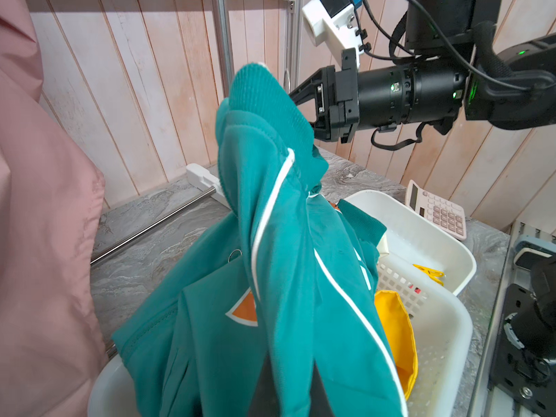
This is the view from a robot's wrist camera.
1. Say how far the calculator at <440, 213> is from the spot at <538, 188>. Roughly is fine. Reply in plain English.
About 8 inches.
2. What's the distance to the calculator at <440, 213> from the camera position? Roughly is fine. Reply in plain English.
The calculator at <440, 213> sits about 21 inches away.
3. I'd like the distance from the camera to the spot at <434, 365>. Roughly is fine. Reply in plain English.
About 9 inches.
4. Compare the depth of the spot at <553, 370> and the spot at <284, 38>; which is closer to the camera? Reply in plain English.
I'd say the spot at <553, 370>.
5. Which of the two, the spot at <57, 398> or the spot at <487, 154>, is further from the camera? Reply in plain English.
The spot at <487, 154>, it's more distant.
